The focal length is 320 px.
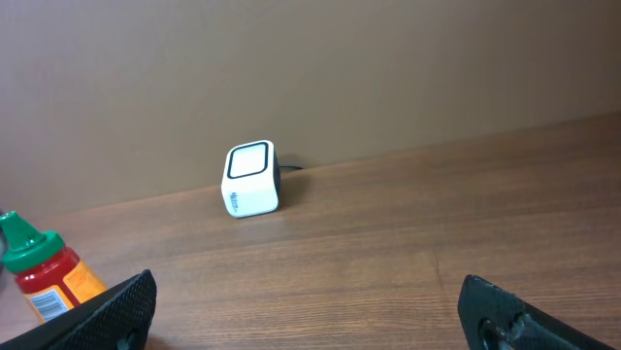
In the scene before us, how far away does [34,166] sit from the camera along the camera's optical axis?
2.317 feet

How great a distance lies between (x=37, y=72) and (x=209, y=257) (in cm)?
52.1

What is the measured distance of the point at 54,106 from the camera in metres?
0.634

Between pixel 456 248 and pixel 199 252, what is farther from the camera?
pixel 199 252

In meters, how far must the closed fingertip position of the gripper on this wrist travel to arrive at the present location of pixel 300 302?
0.260

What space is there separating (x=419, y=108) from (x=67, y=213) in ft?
2.708

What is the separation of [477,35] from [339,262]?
431mm

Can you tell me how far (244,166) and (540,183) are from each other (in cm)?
43.8

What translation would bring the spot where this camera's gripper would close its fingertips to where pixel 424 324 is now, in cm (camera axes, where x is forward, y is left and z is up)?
(18.2, -10.4, -9.8)

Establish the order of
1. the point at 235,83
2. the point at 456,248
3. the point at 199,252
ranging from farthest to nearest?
the point at 235,83, the point at 199,252, the point at 456,248

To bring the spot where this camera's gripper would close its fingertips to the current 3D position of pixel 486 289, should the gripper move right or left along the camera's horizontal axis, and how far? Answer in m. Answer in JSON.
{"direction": "right", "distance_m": 0.047}

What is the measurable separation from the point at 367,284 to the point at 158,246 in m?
0.351

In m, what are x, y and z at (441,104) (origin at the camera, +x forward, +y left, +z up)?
(0.565, -0.242, 0.125)

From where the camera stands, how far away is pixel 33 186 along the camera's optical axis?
0.732m

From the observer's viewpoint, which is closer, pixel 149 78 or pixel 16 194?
pixel 149 78

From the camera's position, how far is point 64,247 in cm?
26.7

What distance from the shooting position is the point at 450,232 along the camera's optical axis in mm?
375

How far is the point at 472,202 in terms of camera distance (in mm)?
417

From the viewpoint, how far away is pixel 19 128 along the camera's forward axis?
0.665 metres

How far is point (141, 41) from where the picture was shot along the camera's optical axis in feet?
1.842

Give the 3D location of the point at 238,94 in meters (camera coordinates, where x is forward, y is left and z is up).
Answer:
(0.590, 0.130, 0.148)

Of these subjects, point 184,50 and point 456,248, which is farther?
point 184,50

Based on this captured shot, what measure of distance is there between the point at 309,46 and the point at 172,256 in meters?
0.406

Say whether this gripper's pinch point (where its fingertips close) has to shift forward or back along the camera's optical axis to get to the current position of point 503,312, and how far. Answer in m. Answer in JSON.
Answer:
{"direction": "back", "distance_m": 0.021}

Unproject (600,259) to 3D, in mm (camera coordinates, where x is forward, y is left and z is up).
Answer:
(294, -276, -80)

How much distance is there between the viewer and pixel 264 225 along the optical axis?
490mm

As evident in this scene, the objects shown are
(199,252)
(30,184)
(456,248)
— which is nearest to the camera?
(456,248)
